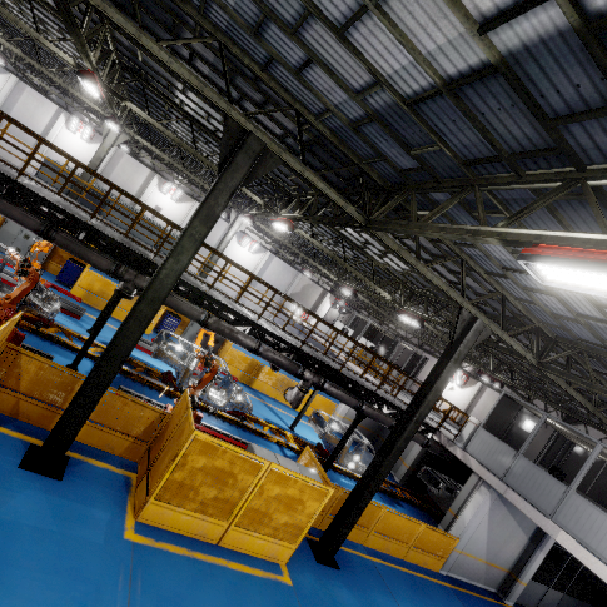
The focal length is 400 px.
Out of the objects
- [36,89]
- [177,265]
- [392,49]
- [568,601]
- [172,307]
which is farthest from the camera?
[36,89]

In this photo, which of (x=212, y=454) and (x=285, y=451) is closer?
(x=212, y=454)

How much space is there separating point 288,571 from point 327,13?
11404 mm

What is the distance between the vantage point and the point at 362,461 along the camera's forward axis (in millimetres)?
20164

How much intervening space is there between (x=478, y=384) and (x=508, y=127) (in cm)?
3009

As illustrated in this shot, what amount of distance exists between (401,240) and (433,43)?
8.64 m

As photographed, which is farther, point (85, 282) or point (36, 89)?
point (36, 89)

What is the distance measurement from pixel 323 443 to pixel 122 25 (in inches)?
691

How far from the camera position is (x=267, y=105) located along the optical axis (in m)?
9.61

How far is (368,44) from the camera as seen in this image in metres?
5.50

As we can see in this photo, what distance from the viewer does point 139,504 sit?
856 cm

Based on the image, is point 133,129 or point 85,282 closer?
point 85,282

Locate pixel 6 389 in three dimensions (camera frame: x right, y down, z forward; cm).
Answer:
(-652, 190, 882)

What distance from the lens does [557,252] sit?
4648 mm

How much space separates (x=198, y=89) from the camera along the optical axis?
7649 millimetres

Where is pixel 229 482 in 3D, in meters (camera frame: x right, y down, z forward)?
(-1.65, 3.99, 8.93)

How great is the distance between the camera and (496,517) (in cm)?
1545

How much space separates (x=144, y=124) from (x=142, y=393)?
16.0m

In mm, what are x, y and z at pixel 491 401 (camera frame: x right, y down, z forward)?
(14264, 7429, 30446)

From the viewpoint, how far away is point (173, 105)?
14.3 m

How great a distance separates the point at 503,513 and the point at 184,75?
17875 mm

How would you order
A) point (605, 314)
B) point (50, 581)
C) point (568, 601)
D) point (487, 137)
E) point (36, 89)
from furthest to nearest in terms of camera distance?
point (36, 89) → point (568, 601) → point (605, 314) → point (50, 581) → point (487, 137)

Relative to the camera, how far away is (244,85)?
9.32 meters
